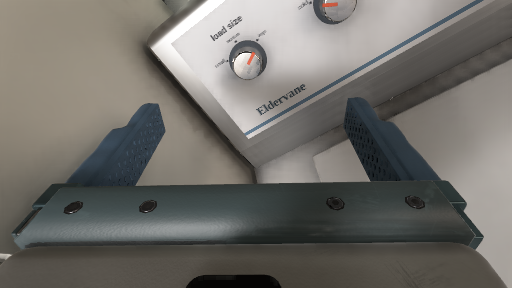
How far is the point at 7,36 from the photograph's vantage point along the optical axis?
6.29 inches

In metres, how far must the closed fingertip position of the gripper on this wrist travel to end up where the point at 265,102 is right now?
0.139

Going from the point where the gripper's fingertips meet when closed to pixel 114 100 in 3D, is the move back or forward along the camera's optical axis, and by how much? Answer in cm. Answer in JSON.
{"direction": "forward", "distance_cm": 4.9}

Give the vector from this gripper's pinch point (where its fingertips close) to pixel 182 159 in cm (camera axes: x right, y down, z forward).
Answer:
(-6.7, 3.2, 8.9)

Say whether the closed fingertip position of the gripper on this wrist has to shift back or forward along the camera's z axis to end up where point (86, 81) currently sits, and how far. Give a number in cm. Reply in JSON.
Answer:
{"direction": "forward", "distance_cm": 3.3}

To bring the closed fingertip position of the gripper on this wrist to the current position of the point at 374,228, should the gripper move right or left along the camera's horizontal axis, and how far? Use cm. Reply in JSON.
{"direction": "right", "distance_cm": 3.0}

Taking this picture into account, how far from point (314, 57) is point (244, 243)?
24.2 centimetres

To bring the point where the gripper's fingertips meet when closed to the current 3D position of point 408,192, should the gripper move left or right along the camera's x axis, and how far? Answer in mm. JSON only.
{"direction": "right", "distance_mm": 44}

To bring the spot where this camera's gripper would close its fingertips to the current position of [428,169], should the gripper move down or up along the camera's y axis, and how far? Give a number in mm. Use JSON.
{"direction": "down", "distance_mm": 27}

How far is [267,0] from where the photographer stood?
0.794 feet

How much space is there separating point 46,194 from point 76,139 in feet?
0.289

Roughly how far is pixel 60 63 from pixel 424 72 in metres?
0.327

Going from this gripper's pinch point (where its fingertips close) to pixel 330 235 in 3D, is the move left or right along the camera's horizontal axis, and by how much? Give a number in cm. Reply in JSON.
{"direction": "right", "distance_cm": 1.9}

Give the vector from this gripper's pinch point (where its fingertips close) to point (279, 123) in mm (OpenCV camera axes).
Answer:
(30, -7, 152)

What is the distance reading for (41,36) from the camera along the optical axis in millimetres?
181

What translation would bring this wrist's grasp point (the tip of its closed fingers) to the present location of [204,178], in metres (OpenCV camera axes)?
(-0.050, 0.052, 0.106)

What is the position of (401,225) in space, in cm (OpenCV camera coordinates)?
(3.5, 2.0, 6.4)

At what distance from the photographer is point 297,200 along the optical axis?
7.2cm

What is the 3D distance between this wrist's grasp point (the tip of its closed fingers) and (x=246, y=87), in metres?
0.134

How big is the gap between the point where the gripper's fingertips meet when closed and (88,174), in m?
0.091
